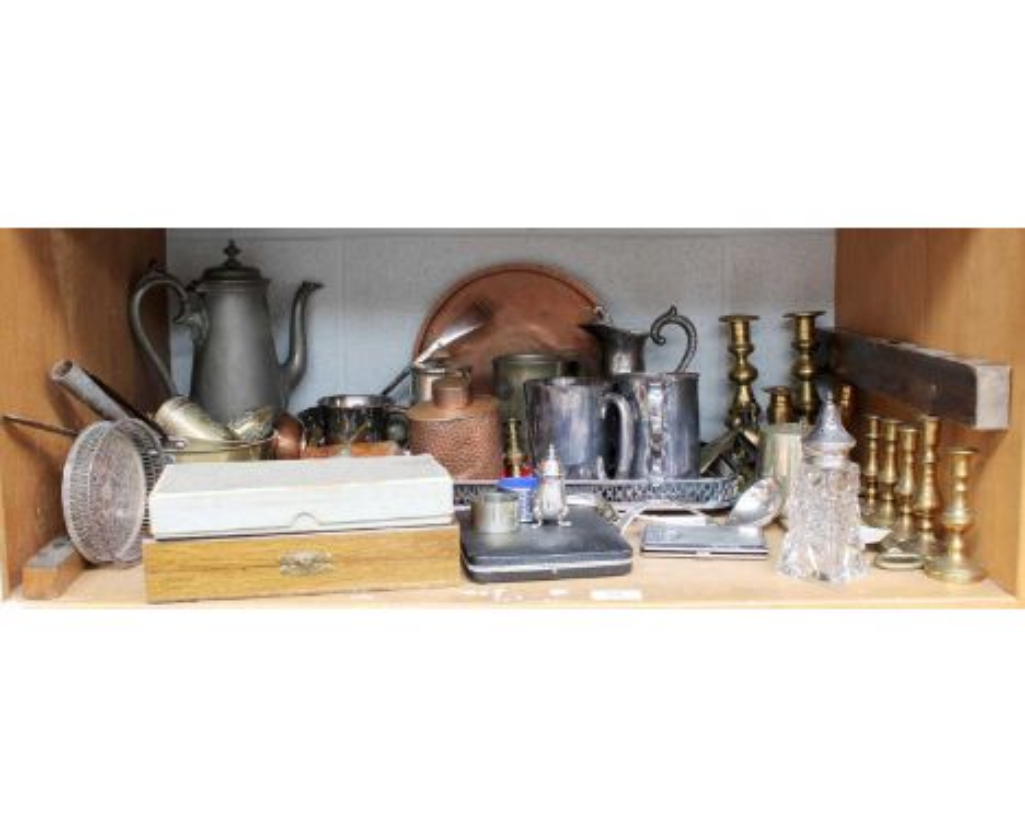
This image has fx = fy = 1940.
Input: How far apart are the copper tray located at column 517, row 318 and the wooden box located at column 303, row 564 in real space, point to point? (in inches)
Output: around 25.5 in
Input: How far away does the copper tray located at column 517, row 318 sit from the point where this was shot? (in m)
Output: around 2.540 m
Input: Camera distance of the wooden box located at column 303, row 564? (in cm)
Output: around 200.1 cm
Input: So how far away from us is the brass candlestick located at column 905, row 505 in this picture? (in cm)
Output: around 218.6 cm
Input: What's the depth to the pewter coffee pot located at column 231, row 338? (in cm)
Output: around 240.5 cm
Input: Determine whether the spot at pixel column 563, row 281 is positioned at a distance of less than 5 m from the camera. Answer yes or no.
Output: yes
